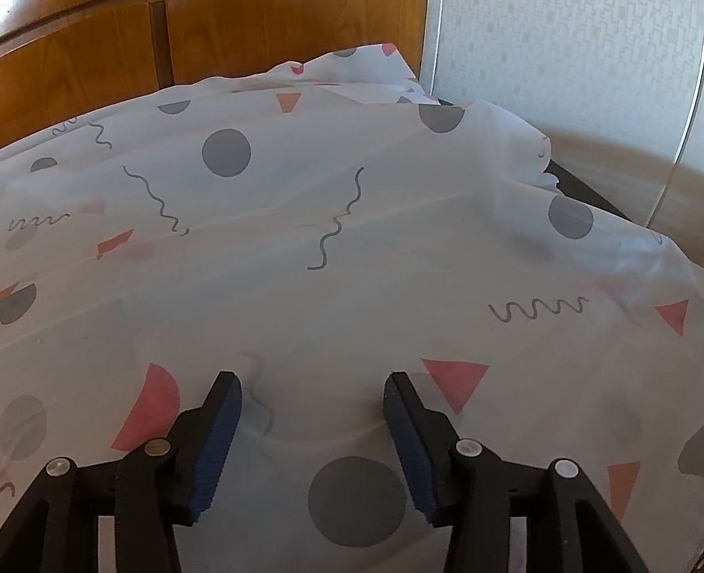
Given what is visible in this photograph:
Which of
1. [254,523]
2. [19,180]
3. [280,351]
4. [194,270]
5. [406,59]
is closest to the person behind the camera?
[254,523]

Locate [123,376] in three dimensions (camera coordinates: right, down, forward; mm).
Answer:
(-90, 36, 114)

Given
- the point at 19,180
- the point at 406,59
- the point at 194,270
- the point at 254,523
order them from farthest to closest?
the point at 406,59 > the point at 19,180 > the point at 194,270 > the point at 254,523

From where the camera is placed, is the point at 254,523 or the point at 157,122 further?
the point at 157,122

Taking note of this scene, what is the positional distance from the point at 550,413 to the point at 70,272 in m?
0.250

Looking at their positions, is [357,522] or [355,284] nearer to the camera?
[357,522]

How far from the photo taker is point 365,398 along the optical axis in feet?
0.404

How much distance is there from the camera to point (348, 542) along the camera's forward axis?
0.086 meters

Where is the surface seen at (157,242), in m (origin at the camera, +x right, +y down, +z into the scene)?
(-0.108, -0.025, 0.172)

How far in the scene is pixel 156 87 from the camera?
320mm

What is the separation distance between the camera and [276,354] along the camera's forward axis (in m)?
0.133

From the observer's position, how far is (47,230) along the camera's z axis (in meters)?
0.174

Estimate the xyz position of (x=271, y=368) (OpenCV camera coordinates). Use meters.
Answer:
(-0.030, 0.031, 0.128)

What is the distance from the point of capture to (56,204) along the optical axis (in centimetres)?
19.3

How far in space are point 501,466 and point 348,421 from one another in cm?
6.0

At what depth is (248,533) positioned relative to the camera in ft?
0.274

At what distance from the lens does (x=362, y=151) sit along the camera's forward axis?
0.661ft

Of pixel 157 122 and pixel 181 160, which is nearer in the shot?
pixel 181 160

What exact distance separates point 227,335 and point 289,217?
0.085m

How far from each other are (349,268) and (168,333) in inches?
3.53

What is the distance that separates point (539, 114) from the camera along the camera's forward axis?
1.184 feet

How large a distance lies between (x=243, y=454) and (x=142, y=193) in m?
0.184

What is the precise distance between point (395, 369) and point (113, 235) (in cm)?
17.9
